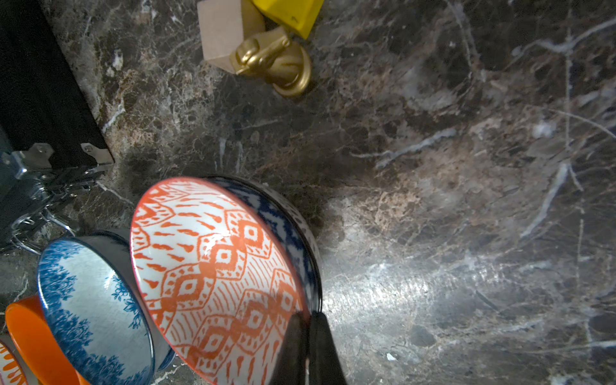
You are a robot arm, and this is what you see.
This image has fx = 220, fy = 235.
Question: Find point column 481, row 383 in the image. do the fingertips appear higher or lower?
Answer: higher

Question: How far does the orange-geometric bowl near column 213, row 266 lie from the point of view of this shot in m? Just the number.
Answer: 0.149

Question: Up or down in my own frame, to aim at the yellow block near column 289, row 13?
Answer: up

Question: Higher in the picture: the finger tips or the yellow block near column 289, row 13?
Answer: the yellow block near column 289, row 13

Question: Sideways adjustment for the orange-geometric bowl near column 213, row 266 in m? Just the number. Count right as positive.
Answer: -0.064

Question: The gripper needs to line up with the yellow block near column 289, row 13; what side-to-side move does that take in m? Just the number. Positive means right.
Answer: -0.010

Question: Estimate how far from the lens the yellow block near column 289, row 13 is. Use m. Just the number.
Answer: 0.128

